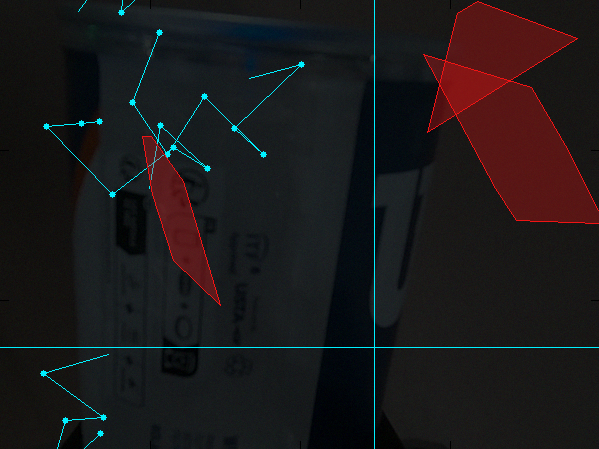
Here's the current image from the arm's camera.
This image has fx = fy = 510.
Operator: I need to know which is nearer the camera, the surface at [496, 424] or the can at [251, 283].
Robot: The can at [251, 283]
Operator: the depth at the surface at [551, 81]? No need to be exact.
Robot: 250 millimeters
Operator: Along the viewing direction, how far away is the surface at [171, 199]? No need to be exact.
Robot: 84 millimeters
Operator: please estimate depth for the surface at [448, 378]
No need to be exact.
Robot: 262 millimeters
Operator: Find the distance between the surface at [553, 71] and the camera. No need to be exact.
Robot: 249 millimeters
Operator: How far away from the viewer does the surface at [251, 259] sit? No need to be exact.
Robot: 87 millimeters
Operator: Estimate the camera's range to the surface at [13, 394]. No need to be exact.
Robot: 254 millimeters
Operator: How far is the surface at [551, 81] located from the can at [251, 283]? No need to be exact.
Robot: 222 millimeters
